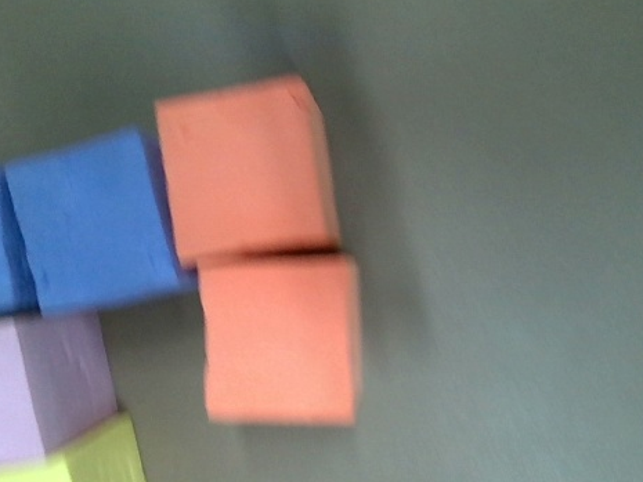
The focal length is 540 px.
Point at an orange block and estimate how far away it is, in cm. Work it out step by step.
Pixel: (242, 147)
Endpoints: (235, 87), (259, 253)
Size in pixels = √((259 − 235)² + (253 − 87)²) = 168 px
Real size ≈ 6.3 cm
Depth = focal length × real size / size in pixels = 540 × 6.3 / 168 = 20.2 cm
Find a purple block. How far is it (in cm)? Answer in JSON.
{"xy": [0, 391], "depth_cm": 21.8}
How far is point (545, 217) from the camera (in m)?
0.252
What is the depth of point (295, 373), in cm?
21.0
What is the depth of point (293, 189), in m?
0.201
